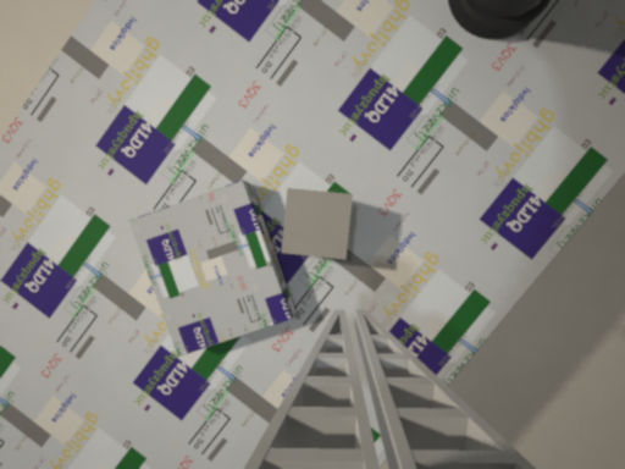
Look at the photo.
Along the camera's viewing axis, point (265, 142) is 30.8cm out.
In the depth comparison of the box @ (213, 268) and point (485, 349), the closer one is the box @ (213, 268).
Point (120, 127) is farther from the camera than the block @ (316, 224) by 5.7cm.
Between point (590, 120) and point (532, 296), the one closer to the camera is point (590, 120).
